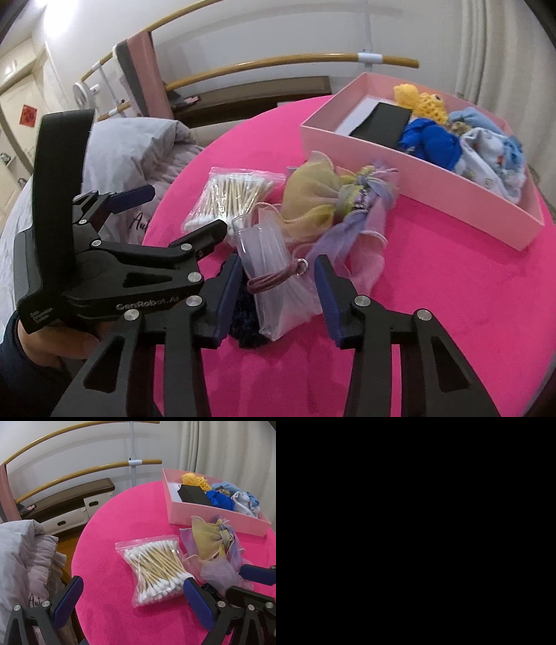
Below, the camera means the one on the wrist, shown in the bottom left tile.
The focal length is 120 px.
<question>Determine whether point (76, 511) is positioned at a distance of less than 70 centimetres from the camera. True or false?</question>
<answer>False</answer>
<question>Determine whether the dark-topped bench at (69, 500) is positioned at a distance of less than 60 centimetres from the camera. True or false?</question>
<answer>False</answer>
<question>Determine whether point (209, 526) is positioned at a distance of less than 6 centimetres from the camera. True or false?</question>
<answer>False</answer>
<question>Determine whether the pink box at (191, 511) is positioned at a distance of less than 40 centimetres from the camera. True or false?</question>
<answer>True</answer>
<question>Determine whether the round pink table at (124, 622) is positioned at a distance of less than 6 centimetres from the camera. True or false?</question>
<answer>False</answer>
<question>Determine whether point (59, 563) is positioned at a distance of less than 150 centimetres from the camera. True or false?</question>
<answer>True</answer>
